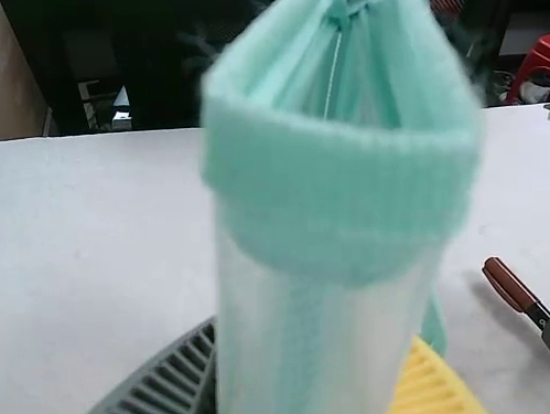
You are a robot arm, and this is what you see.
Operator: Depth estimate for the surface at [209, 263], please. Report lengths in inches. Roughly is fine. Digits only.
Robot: 14
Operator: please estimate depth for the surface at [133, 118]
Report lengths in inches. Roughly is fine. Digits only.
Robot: 27
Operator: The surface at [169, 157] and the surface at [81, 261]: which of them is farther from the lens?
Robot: surface at [169, 157]
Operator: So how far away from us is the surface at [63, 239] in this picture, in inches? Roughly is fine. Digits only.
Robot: 14
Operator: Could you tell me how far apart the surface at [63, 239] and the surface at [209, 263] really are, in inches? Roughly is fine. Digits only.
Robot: 4
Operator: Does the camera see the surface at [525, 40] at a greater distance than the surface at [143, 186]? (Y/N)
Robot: Y.
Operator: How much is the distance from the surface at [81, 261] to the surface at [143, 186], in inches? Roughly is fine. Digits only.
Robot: 4
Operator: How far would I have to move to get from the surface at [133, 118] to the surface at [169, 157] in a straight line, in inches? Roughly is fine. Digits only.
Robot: 10
